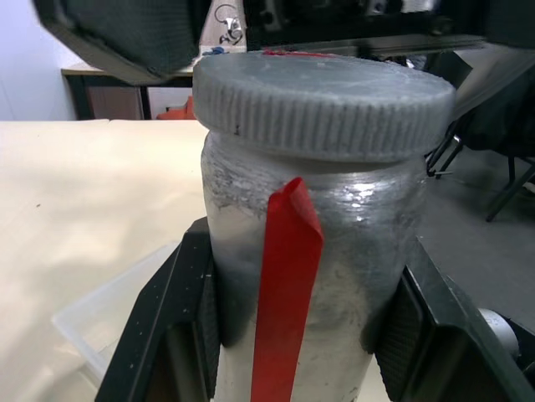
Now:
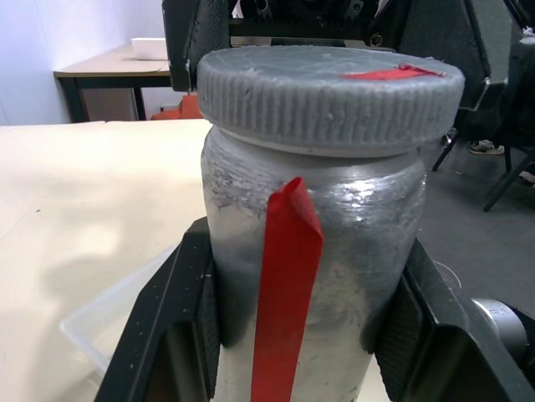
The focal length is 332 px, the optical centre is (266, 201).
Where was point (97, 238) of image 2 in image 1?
[95, 235]
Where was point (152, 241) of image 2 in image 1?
[150, 240]
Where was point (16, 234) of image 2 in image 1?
[15, 229]
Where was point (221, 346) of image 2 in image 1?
on the gripper
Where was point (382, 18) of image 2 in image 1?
moved
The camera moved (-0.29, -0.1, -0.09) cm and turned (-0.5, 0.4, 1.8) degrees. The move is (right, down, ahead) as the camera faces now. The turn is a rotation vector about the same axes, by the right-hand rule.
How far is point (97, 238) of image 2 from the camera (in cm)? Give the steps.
Same point in image 1: (95, 235)
Lens distortion: small
Corrected for the turn = (95, 235) rotated by (0.5, -0.4, -1.8) degrees = (93, 238)
Parallax in x = 93 - 97 = -4 px, too small to triangulate
Depth ≈ 36.1 cm
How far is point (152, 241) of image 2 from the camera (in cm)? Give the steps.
Same point in image 1: (150, 240)
Lens distortion: small
Corrected for the turn = (150, 240) rotated by (0.5, -0.4, -1.8) degrees = (149, 241)
Parallax in x = 149 - 152 = -3 px, too small to triangulate
Depth ≈ 35.6 cm
